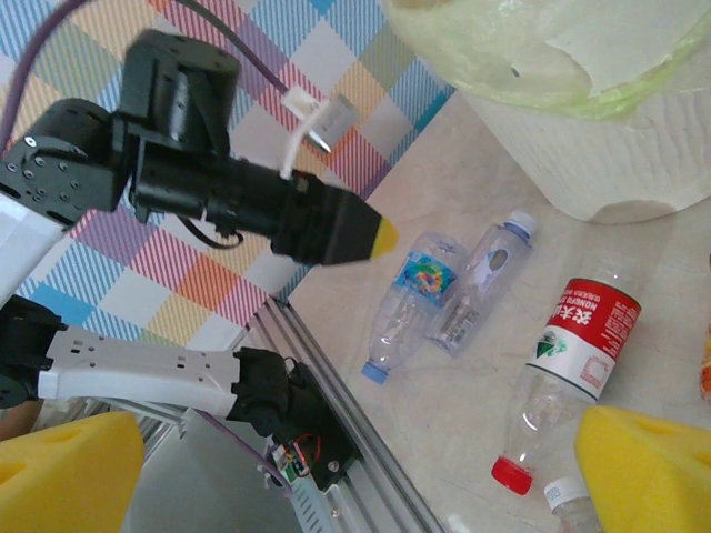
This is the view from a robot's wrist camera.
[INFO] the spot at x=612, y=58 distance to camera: 28.5 centimeters
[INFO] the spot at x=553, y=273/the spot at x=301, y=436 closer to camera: the spot at x=553, y=273
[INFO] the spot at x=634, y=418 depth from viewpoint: 8.2 centimeters
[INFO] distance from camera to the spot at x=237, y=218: 32.9 centimeters
